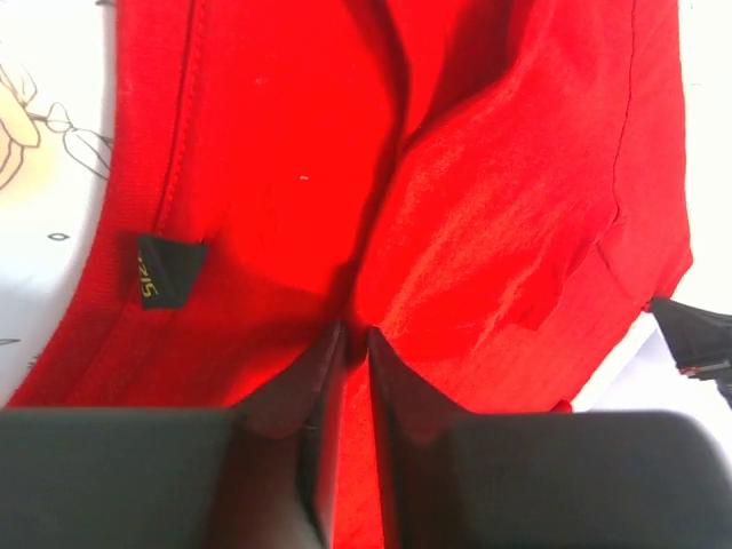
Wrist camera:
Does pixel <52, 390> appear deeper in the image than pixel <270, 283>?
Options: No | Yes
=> No
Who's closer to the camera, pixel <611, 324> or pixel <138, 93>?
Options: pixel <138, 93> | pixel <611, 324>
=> pixel <138, 93>
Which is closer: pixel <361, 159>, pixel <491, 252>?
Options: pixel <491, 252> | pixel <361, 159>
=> pixel <361, 159>
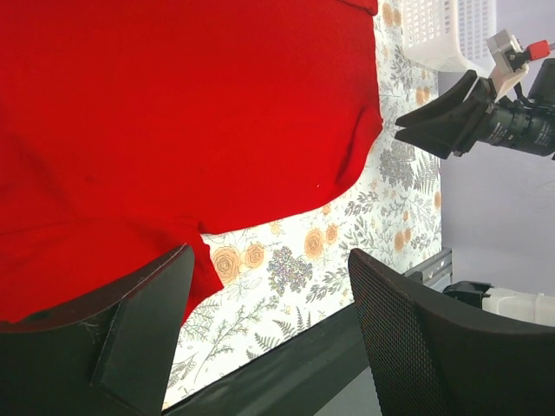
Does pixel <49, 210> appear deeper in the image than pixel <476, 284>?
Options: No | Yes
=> No
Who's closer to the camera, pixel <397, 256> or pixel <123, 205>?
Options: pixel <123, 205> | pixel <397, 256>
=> pixel <123, 205>
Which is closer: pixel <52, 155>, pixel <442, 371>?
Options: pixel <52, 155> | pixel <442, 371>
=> pixel <442, 371>
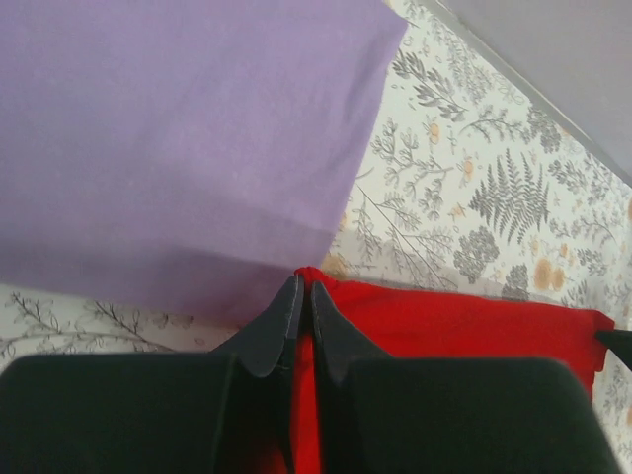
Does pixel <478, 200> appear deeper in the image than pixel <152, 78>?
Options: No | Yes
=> Yes
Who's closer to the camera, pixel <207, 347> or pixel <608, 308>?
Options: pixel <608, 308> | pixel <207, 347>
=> pixel <207, 347>
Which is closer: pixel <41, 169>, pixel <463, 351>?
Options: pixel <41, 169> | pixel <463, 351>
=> pixel <41, 169>
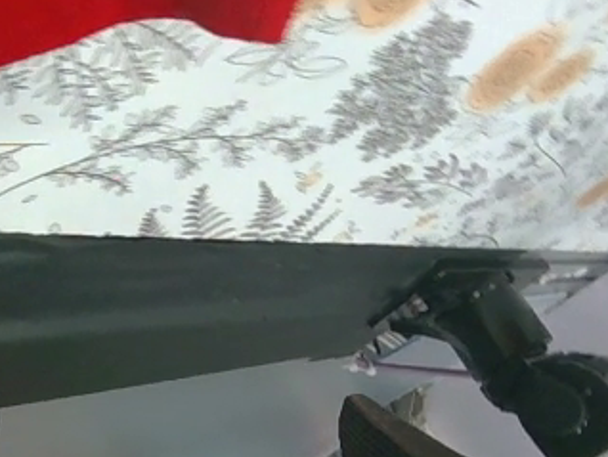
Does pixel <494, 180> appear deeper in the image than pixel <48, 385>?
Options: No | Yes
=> Yes
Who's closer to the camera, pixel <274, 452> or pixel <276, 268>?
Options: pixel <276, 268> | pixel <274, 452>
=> pixel <276, 268>
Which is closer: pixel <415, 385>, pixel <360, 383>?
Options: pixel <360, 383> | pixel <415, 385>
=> pixel <360, 383>
